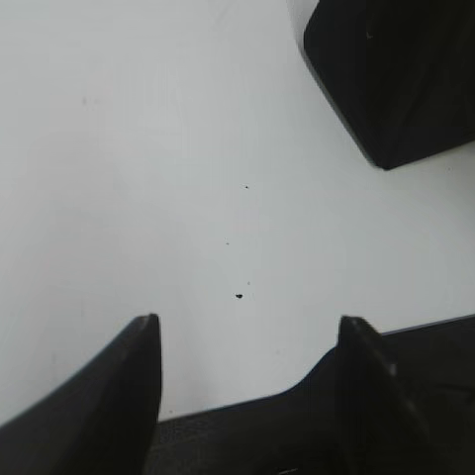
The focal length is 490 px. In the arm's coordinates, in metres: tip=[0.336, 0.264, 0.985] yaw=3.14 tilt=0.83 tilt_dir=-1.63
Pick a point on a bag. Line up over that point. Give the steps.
Bag: at (425, 76)
Where the gripper would land: (224, 426)
Gap right in the image ≈ 0.127 m
Gap up in the image ≈ 0.210 m
Image right, in the arm's axes = (cos(yaw), sin(yaw)) = (cos(3.14), sin(3.14)) = (-1.000, 0.002)
Image up, in the arm's axes = (-sin(yaw), cos(yaw)) = (-0.002, -1.000)
Move = gap right × image right + gap up × image up = 0.127 × (-1.000, 0.002) + 0.210 × (-0.002, -1.000) = (-0.127, -0.210) m
Goal = tip + move = (0.336, 0.264) + (-0.127, -0.210) = (0.209, 0.054) m
Length of the move = √((-0.127)² + (-0.210)²) = 0.245 m
Lined up before moving (within 0.02 m)? 0.245 ≥ 0.02, so no
